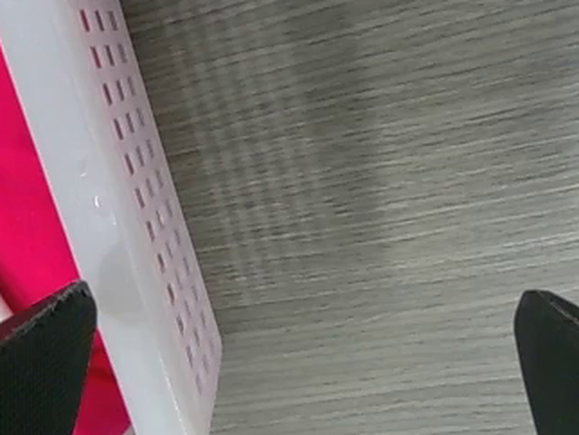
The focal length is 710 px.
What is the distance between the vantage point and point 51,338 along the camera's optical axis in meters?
0.126

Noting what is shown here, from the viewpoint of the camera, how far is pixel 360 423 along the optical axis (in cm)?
27.3

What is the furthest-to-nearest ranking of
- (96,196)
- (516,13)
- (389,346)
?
(389,346) > (516,13) > (96,196)

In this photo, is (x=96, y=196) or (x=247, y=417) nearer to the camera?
(x=96, y=196)

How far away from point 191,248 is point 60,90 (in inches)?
4.74

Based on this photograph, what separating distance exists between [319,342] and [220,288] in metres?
0.043

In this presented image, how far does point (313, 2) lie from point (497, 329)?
12.9 cm

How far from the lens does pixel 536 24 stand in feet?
0.696

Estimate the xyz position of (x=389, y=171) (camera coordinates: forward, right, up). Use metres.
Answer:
(0.239, 0.034, 0.016)

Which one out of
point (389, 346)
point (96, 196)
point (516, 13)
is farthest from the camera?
point (389, 346)

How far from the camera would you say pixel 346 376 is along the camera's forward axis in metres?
0.269

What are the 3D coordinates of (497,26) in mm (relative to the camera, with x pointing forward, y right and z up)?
(215, 64, 59)

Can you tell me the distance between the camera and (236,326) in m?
0.275

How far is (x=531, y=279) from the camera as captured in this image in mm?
237

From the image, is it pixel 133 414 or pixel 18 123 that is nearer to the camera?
pixel 133 414

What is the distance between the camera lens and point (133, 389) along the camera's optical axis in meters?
0.163

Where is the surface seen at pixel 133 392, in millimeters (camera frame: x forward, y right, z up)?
(164, -35, -40)

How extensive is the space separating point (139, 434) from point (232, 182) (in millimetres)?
111

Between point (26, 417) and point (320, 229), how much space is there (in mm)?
151

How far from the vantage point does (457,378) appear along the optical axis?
256 mm

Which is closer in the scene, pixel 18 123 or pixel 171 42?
pixel 18 123

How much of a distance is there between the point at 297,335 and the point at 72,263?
0.087 metres

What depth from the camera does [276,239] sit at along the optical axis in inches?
10.20
